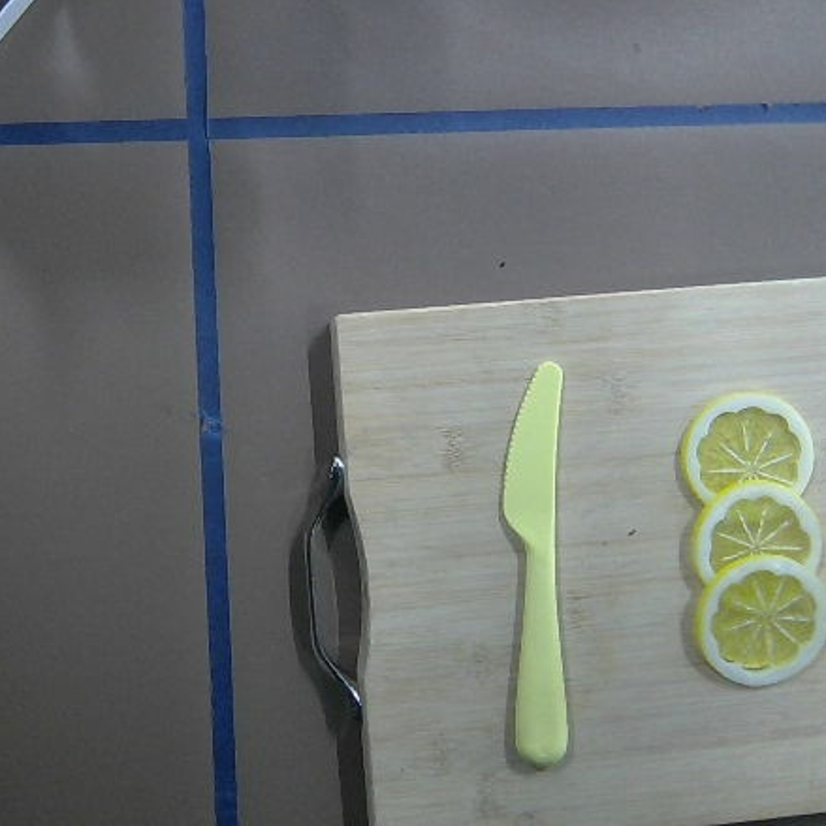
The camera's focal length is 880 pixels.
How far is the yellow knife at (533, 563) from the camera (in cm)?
37.6
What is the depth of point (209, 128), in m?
0.394
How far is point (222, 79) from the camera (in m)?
0.395
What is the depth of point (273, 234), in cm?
39.3
